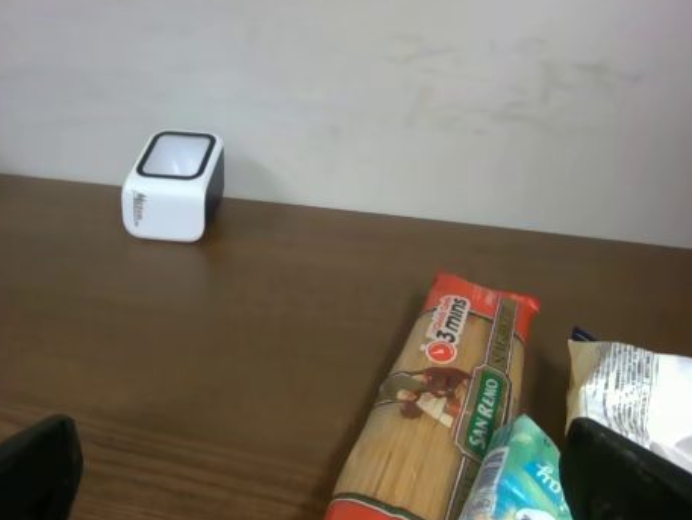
**Question:** Check which of the small teal packet @ (521, 484) and the surface at (573, 182) is farther from the camera. Tell me briefly.
**Answer:** The surface at (573, 182) is further.

**Question:** The surface at (109, 241) is how far from the camera? In cm, please. Tell me briefly.
**Answer:** I'd estimate 51.5 centimetres.

**Question:** Depth reading at the surface at (52, 50)? In cm, please. Tell me briefly.
**Answer:** Somewhere near 58.2 centimetres.

**Question:** Give the depth of the white-and-blue bag @ (686, 408) relative to the camera. In cm, please. Tell me briefly.
**Answer:** Looks like 29.8 centimetres.

**Question:** which one is more distant the orange pasta pack @ (435, 408) or the white barcode scanner @ (174, 184)
Tell me briefly.
**Answer:** I think the white barcode scanner.

**Question:** Which object, the surface at (453, 232) or the surface at (155, 178), has more distance to the camera? Tell me briefly.
**Answer:** That's the surface at (453, 232).

**Question:** Let me know the depth of the surface at (62, 220). In cm, please. Tell me briefly.
**Answer:** Estimated at 55.0 centimetres.

